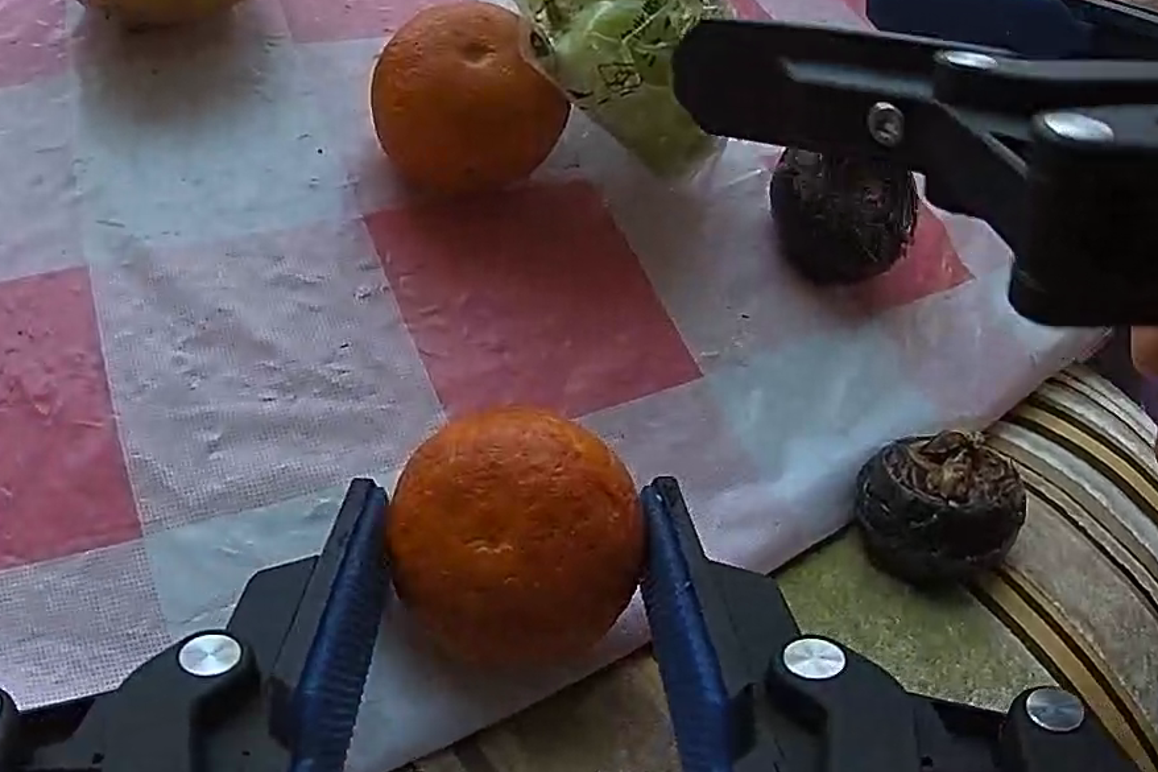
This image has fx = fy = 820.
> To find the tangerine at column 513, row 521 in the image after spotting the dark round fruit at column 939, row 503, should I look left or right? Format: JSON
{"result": "left"}
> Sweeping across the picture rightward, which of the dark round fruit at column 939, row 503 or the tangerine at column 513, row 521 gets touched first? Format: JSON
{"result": "the tangerine"}
